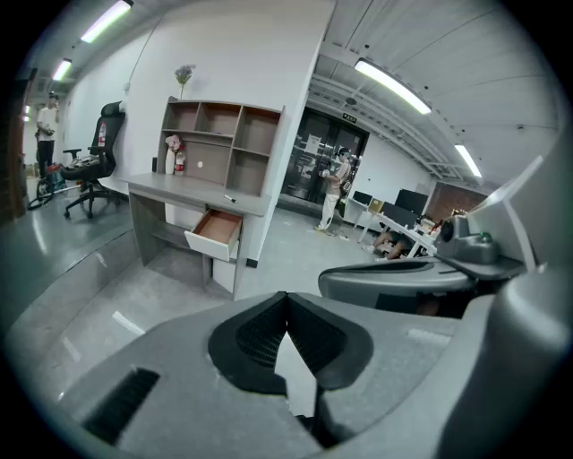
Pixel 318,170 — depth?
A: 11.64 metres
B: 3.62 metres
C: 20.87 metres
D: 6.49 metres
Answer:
B: 3.62 metres
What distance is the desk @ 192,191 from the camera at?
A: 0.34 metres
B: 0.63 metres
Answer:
B: 0.63 metres
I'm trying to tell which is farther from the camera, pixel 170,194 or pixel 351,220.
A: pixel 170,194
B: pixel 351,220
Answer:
B: pixel 351,220
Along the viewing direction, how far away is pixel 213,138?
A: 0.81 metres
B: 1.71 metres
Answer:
A: 0.81 metres
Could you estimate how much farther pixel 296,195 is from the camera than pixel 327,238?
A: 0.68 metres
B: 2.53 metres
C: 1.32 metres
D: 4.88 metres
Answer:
C: 1.32 metres
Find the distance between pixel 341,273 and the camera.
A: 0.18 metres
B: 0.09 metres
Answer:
B: 0.09 metres
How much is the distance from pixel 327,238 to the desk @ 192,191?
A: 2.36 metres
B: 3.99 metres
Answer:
A: 2.36 metres
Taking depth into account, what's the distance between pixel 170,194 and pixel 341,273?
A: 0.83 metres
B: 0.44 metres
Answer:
A: 0.83 metres
